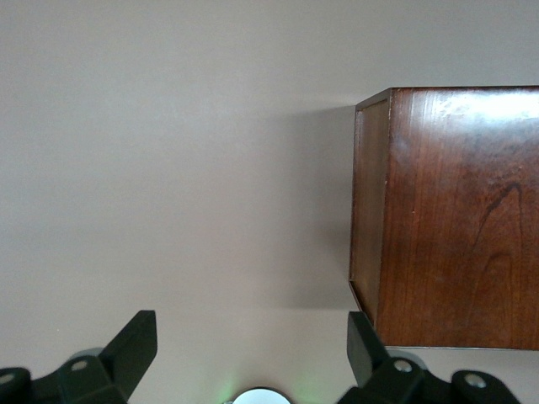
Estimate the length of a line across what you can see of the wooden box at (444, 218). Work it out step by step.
Real size ~ 33.9 cm
Edge pixels: (444, 87), (444, 346)
Size in the image = 346 - 87 = 259 px
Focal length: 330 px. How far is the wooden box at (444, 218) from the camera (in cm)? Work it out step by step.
Depth = focal length * real size / size in the image = 330 * 33.9 / 259 = 43.2 cm
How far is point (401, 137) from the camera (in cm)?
39.2
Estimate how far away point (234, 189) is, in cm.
63.0
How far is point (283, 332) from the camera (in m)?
0.684
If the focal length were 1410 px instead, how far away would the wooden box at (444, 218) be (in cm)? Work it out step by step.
Depth = focal length * real size / size in the image = 1410 * 33.9 / 259 = 184.6 cm
